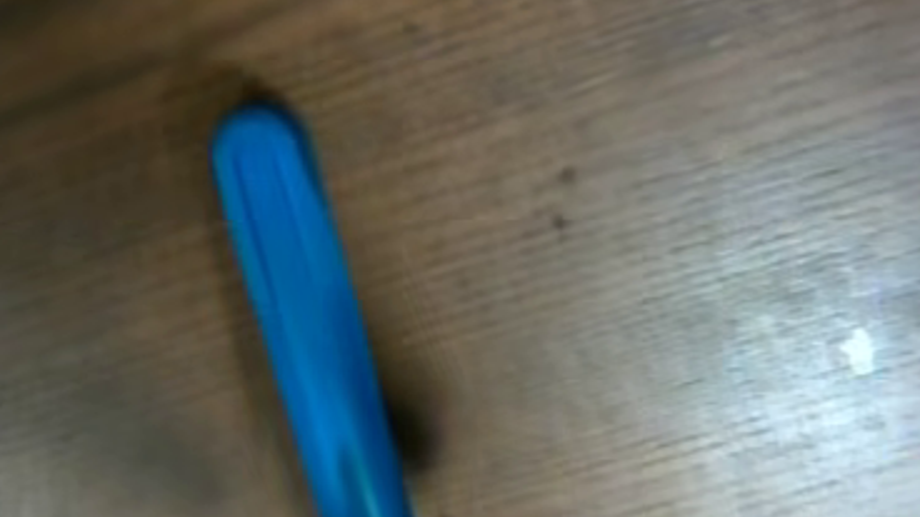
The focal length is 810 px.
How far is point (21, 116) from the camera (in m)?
0.090
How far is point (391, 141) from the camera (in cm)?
9.3
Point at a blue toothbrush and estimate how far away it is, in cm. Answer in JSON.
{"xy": [266, 173], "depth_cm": 8.6}
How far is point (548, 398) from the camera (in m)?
0.108
